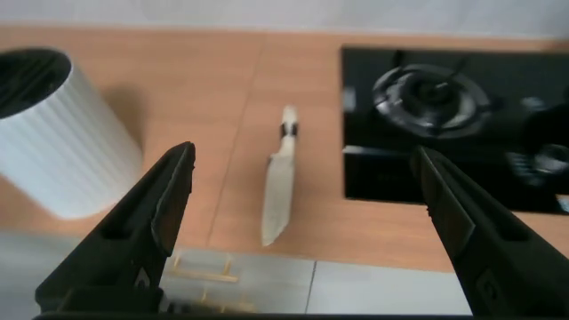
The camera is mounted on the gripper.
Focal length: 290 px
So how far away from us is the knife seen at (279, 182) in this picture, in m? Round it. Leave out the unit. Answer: 0.46
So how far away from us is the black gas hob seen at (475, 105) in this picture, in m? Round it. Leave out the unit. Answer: 0.57
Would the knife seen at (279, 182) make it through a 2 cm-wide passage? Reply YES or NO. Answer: NO.
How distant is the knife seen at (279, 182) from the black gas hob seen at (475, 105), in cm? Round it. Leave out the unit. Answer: 43
